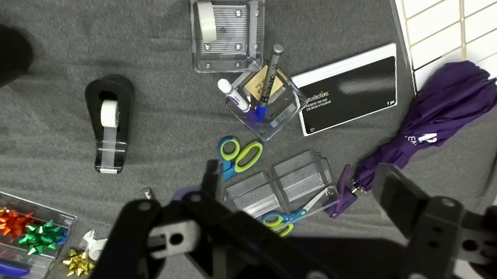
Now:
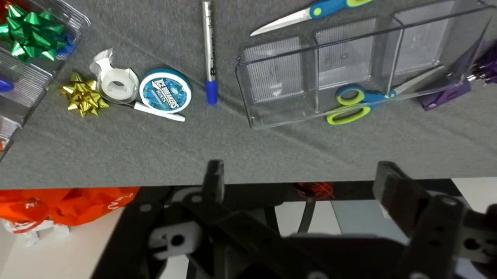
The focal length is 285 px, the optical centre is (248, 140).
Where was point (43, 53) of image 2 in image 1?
[48, 246]
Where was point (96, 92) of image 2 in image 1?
[85, 260]
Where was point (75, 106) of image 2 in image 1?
[72, 272]
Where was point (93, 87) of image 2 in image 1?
[83, 256]
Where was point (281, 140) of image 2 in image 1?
hidden
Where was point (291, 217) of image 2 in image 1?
out of view
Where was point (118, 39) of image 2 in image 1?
[97, 223]
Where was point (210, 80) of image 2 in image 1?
hidden
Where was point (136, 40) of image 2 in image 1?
[108, 221]
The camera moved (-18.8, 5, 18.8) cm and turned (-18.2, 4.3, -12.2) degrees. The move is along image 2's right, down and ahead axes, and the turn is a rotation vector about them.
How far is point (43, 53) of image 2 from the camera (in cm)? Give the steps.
In image 1: (48, 246)
Lens distortion: small
Without the rotation = (48, 246) rotated by (18.2, -4.3, 12.2) degrees = (15, 108)
Shift in y = 108 − 53 = 55 px
Pixels from centre = 108 − 140 = -32 px
Depth = (focal length × move down − pixels from centre × move ahead) / shift = (285 × 5 − (-32) × 18.8) / 55 = (1425 − (-601.6)) / 55 = 2026.6 / 55 = 36.8 cm
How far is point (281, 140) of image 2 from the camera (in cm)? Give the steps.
In image 1: hidden, so can't triangulate
Depth ≈ 58.0 cm
